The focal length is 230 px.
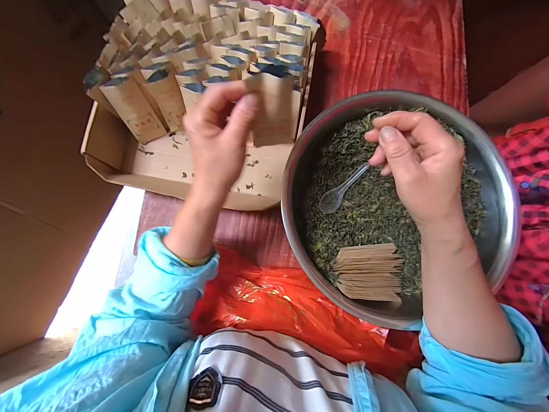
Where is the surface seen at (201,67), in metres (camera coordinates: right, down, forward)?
(-0.113, -0.214, 0.357)

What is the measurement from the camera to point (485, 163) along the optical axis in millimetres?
354

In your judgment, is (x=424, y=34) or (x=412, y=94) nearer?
(x=412, y=94)

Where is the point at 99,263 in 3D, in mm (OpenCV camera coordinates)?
(-542, 179, 715)

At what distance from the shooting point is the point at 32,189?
540mm

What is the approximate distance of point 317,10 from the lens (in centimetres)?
49.6

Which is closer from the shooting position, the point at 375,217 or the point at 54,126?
the point at 375,217

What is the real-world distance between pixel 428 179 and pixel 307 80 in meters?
0.255

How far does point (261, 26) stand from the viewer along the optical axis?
0.376 m

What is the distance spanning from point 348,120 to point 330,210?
152mm

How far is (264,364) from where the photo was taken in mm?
234

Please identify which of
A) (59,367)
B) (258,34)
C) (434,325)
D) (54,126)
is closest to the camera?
(59,367)

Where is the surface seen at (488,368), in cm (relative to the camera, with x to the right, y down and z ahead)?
(21.2, 16.1, 22.9)

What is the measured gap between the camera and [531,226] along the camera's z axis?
15.04 inches

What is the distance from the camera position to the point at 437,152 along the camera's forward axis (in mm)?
219

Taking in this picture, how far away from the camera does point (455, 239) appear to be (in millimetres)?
232

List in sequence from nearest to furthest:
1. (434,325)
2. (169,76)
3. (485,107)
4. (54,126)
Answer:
(434,325) < (169,76) < (54,126) < (485,107)

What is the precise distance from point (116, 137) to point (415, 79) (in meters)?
0.587

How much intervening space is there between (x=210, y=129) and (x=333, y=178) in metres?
0.258

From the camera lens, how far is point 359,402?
22.5cm

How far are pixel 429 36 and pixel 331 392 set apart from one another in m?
0.664

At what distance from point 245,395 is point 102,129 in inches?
16.64
